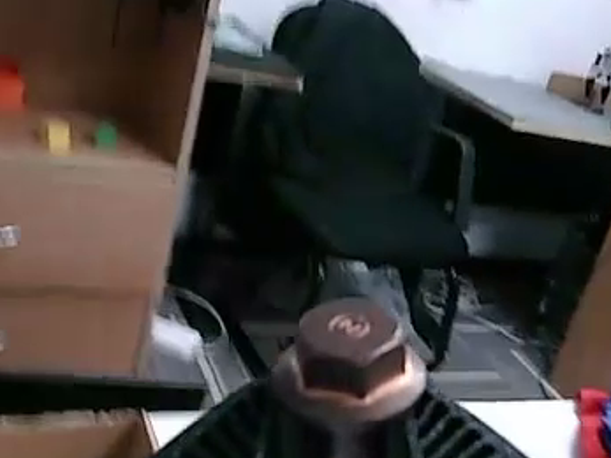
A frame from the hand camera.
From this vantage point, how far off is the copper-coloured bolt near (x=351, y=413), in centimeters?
11.7 cm.
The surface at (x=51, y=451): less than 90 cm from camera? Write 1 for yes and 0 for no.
1
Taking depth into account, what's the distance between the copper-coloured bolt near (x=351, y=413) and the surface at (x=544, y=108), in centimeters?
220.5 cm.
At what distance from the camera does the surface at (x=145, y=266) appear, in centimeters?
124.0 cm.
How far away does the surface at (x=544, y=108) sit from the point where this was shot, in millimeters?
2187 mm.
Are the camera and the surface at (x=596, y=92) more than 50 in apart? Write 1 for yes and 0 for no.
1
